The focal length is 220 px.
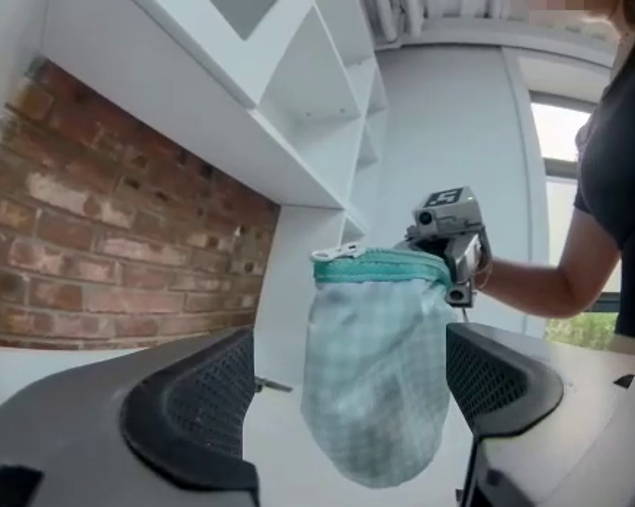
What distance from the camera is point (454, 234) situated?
0.769ft

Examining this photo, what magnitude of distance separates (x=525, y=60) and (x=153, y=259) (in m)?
2.161

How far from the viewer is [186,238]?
1.777 ft

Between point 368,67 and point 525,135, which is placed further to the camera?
point 525,135

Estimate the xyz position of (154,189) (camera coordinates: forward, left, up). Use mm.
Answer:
(438, 373, 132)

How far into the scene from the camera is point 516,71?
0.756m

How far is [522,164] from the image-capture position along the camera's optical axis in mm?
749

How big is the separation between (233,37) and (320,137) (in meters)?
0.522

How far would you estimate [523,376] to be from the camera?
0.037 metres

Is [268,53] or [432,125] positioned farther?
[432,125]

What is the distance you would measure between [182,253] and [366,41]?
3.061 feet

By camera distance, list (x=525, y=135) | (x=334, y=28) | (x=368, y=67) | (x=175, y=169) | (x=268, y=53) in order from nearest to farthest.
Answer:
1. (x=268, y=53)
2. (x=175, y=169)
3. (x=334, y=28)
4. (x=368, y=67)
5. (x=525, y=135)

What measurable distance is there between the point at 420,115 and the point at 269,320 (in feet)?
4.049

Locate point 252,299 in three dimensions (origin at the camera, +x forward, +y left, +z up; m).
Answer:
(0.809, 0.240, -0.172)

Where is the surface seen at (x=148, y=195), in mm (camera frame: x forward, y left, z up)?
(430, 380, 117)

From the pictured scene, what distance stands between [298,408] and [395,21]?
6.335 ft

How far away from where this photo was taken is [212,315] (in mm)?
656

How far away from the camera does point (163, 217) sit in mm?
474

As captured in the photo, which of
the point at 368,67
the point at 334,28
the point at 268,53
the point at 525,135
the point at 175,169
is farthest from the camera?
the point at 525,135

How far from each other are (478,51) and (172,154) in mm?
1864

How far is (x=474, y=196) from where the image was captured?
23.2 cm

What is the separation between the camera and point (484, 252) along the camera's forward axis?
0.236m
